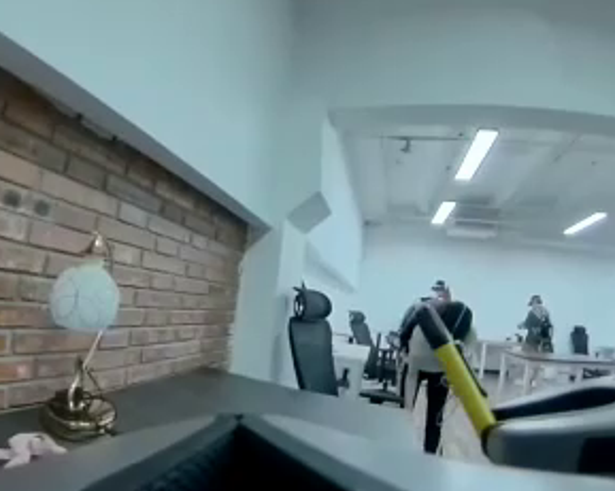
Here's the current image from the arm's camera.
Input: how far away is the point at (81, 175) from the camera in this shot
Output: 622 millimeters
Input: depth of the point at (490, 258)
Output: 5541 millimeters
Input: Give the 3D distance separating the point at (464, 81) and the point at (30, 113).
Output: 1793 millimeters
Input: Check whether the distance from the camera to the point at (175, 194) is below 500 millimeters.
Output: no
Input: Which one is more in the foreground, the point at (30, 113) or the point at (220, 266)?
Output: the point at (30, 113)
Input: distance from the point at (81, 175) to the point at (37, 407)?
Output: 546 millimeters
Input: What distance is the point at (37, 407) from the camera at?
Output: 489 millimeters
